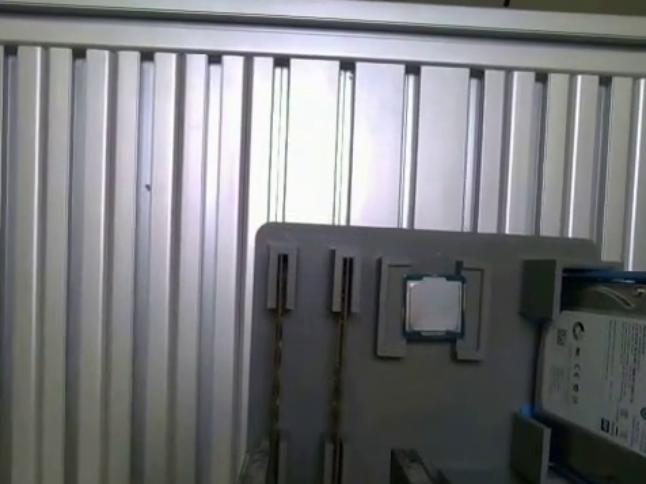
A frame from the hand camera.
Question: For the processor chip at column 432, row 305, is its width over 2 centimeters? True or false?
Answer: True.

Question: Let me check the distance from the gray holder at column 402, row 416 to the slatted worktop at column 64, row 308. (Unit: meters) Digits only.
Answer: 0.214

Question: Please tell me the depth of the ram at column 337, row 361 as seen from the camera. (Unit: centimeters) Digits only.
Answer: 32.0

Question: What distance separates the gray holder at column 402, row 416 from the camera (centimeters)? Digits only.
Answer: 32.3

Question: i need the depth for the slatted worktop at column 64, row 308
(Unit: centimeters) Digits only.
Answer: 32.2

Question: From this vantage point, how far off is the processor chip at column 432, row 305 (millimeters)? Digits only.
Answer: 309

